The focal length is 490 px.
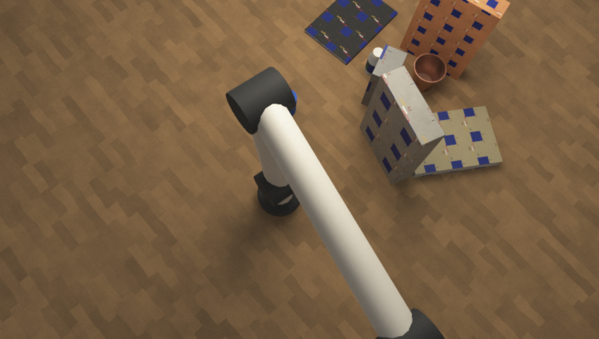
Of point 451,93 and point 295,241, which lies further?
point 451,93

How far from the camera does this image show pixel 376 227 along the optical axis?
1.28m

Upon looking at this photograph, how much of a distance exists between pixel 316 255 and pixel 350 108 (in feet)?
1.39

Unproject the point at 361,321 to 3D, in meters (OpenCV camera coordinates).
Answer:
(0.151, 0.371, 1.205)

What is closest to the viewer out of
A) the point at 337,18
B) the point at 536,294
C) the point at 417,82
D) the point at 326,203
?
the point at 326,203

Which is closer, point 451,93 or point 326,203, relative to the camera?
point 326,203

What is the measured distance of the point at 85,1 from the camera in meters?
1.46

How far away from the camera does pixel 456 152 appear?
4.350 ft

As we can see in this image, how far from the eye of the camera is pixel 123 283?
120.6 centimetres

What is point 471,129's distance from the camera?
1350 millimetres

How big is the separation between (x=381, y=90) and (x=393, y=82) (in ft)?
0.14

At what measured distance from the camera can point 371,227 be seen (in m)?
1.28

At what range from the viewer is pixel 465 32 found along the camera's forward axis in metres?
1.25

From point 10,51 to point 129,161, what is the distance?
0.49 meters

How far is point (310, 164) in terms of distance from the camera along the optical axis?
84.1cm

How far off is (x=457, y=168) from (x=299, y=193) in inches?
25.20

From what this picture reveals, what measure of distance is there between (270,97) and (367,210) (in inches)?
21.47

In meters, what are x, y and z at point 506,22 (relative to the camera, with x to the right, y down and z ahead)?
(0.630, -0.447, 1.506)

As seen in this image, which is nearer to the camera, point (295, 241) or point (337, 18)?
point (295, 241)

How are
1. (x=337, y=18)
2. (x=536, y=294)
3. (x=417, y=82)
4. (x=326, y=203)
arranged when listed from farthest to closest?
1. (x=337, y=18)
2. (x=417, y=82)
3. (x=536, y=294)
4. (x=326, y=203)

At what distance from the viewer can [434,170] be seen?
4.286 feet

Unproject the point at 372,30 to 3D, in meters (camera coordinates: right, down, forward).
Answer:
(0.216, -0.410, 1.459)

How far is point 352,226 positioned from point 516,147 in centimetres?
77.0
